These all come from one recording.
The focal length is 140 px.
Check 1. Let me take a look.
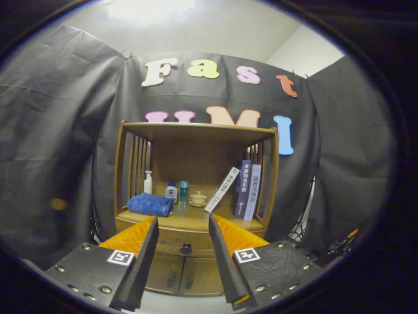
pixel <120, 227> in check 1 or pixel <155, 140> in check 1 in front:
pixel <120, 227> in check 1
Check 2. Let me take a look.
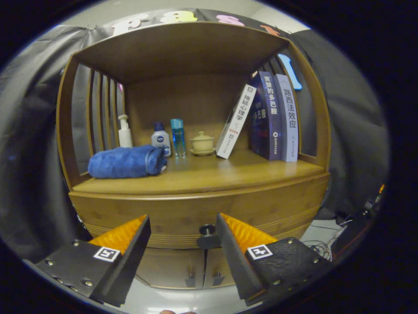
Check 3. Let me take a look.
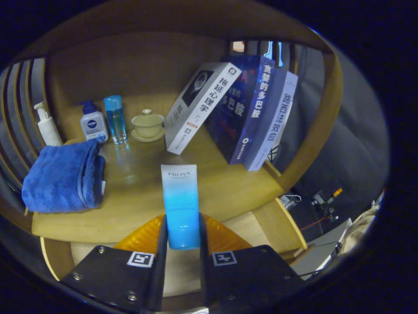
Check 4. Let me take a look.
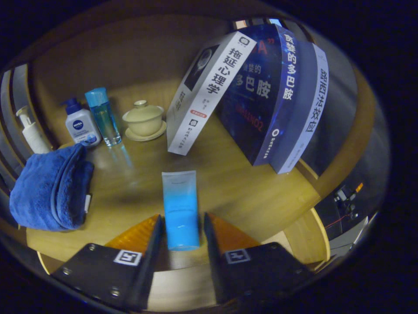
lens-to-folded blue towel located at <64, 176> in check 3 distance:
127 mm
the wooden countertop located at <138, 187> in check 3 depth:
218 mm
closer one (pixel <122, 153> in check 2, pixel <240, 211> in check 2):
pixel <240, 211> in check 2
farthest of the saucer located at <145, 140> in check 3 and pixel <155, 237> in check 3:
the saucer located at <145, 140> in check 3
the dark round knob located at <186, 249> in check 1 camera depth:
350 mm
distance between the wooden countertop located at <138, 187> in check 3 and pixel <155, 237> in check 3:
156 mm
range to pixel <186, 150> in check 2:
521 mm
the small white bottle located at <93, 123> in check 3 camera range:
243 mm
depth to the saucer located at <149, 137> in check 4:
242 mm
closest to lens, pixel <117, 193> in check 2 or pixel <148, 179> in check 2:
pixel <117, 193> in check 2
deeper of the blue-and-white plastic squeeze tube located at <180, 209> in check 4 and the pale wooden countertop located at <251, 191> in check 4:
the pale wooden countertop
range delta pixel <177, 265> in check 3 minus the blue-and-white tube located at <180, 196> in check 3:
65 mm
